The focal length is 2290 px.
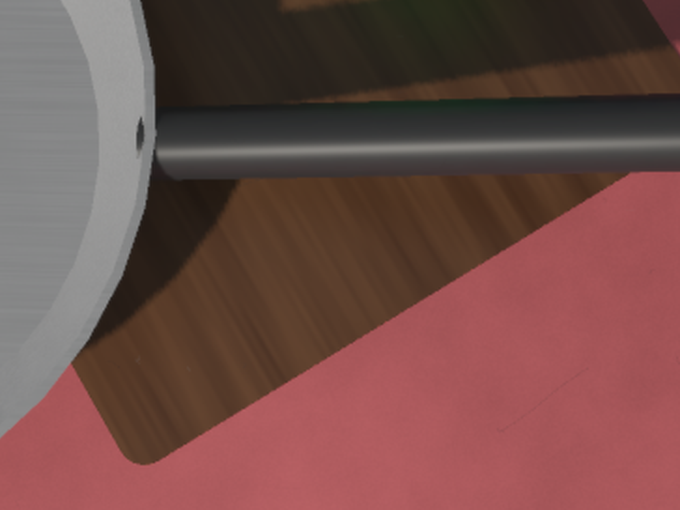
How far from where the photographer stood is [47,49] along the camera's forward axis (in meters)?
0.717

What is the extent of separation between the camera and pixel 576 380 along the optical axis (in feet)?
2.239

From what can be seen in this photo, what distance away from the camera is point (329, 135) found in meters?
0.648

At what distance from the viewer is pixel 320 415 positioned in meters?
0.692

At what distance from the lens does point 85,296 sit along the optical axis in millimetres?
675

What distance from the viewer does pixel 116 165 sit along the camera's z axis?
689mm
